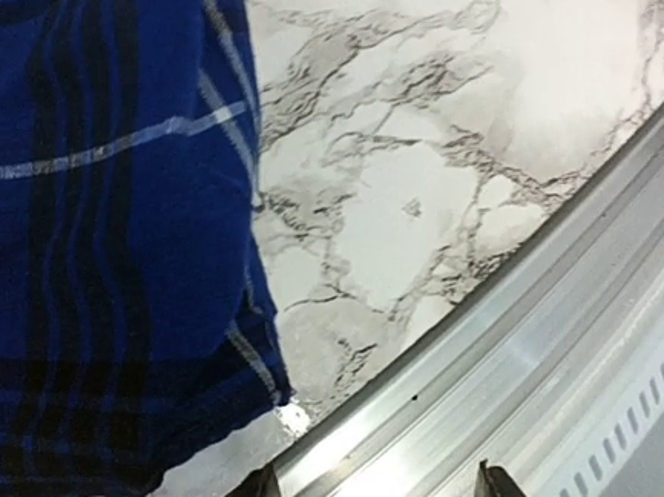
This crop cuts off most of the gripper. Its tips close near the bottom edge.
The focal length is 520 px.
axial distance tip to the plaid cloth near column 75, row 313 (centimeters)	3.1
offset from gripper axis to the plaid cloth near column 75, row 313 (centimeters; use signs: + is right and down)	(-7.5, -2.0)
